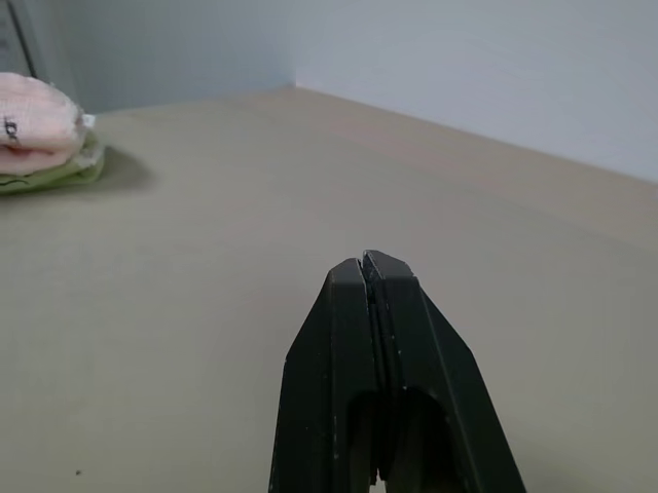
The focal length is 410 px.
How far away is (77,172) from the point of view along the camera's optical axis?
45.1 cm

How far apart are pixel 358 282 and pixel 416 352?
0.019 meters

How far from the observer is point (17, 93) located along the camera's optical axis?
436 millimetres

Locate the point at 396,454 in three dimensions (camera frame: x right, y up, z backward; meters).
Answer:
(0.011, -0.033, -0.064)

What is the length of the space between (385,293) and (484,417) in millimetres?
25

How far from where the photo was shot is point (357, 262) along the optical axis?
0.087 metres

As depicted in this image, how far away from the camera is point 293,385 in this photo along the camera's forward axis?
6.1cm

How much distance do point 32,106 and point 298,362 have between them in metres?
0.507

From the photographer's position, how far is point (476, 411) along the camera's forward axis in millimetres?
59

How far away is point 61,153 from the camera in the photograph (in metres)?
0.427

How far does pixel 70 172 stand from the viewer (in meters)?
0.442

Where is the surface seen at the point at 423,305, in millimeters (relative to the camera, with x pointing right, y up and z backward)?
(17, -11, -71)

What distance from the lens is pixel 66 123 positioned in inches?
16.73

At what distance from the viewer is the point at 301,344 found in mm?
67

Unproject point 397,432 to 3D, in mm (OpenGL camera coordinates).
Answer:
(11, -29, -62)
